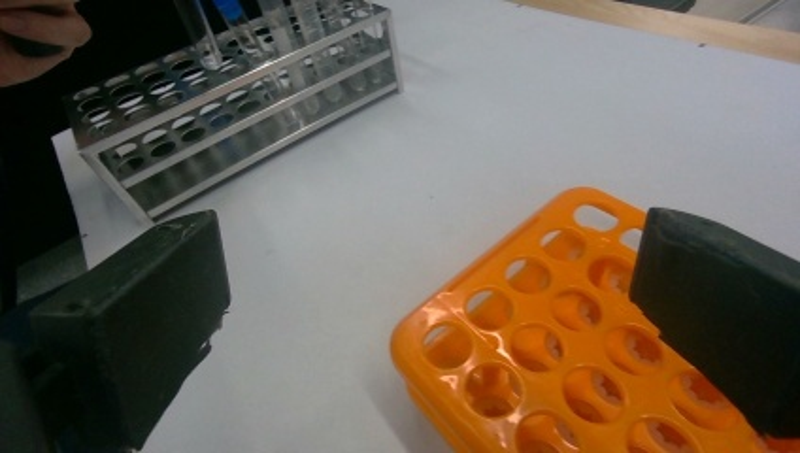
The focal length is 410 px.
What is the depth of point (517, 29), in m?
0.429
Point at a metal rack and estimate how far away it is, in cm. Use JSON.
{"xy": [165, 150], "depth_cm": 30.5}
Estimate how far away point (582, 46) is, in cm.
38.5
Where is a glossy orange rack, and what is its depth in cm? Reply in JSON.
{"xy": [540, 369], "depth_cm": 14.0}
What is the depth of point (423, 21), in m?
0.482
